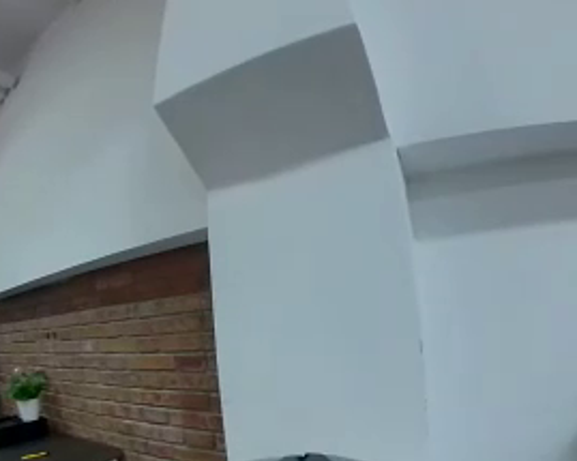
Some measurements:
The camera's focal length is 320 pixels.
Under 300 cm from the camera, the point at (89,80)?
Yep.

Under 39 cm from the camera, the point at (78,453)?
Nope.

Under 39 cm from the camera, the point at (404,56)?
Nope.

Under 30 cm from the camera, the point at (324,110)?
Nope.

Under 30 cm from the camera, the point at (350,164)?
Nope.

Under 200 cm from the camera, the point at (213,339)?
Yep.

